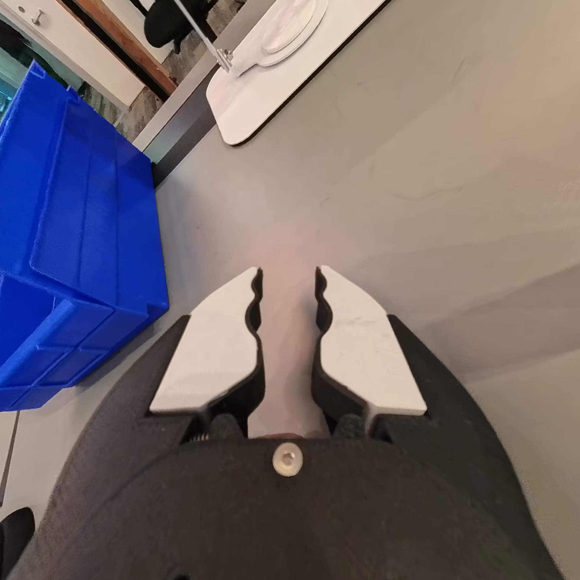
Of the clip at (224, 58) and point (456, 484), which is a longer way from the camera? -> The clip at (224, 58)
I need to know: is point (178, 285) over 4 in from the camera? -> Yes
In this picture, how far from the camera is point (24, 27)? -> 92.9 in
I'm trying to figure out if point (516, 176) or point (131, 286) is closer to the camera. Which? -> Point (516, 176)
